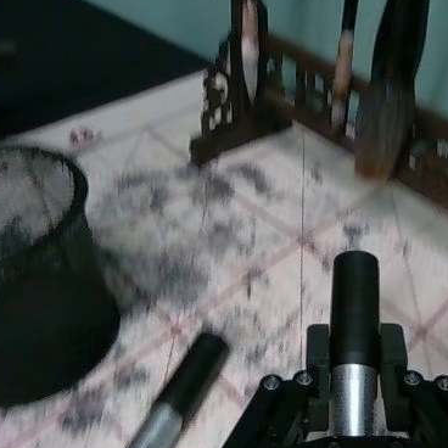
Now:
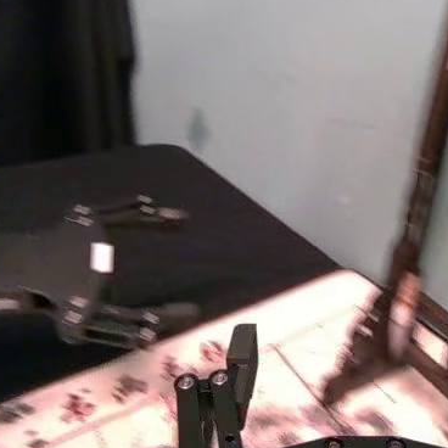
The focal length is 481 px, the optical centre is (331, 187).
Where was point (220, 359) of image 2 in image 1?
[90, 142]
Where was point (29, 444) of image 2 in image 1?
out of view
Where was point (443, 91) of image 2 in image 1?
out of view
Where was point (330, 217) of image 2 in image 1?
[202, 14]
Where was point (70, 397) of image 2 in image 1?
out of view
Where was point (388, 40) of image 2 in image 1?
out of view
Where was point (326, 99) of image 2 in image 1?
out of view
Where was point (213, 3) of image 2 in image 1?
out of view
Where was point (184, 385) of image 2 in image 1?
on the gripper
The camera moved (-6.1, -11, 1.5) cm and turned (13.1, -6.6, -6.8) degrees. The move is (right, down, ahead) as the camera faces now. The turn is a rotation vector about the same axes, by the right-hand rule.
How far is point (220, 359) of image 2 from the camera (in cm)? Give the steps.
Same point in image 1: (90, 142)
Lens distortion: small
Corrected for the turn = (90, 142) rotated by (-13.1, 6.6, 6.8) degrees = (156, 228)
Parallax in y = 228 - 359 = -131 px
Pixels from centre = 228 - 187 = 41 px
Depth = (focal length * move down - pixels from centre * move ahead) / parallax = (481 * (-11) - 41 * 1.5) / (-131) = (-5291 - 61.5) / (-131) = -5352.5 / (-131) = 40.9 cm
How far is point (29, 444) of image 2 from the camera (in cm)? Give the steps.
Same point in image 1: out of view, so can't triangulate
Depth by eye ~ 31.9 cm
